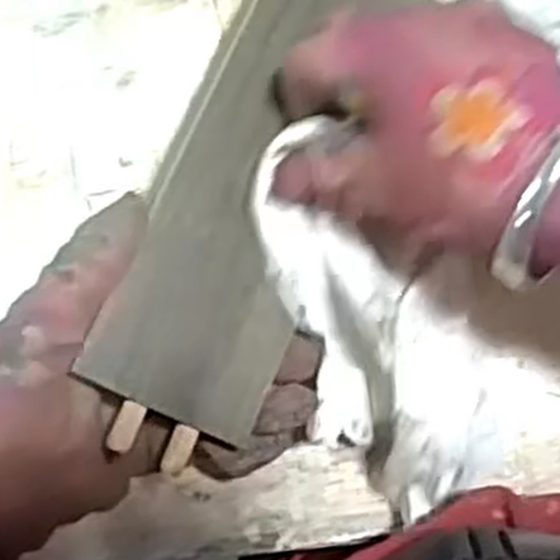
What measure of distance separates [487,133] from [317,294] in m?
0.099

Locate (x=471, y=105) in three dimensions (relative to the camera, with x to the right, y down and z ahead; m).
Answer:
(0.056, -0.051, 0.282)

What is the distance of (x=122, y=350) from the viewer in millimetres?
331

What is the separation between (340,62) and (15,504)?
0.174 meters

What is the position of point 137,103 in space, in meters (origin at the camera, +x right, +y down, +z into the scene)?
(-0.058, -0.073, 0.402)

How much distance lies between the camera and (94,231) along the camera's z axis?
327mm

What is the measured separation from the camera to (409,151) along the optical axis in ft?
0.963

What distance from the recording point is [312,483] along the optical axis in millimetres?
397

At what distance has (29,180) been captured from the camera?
1.324ft

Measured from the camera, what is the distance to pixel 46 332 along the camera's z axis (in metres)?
0.319

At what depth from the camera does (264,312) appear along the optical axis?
1.143ft

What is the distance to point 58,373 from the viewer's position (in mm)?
322

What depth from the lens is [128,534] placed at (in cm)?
39.9

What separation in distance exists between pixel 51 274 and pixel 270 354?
0.080m

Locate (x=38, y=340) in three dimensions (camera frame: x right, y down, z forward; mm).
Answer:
(-75, 18, 319)
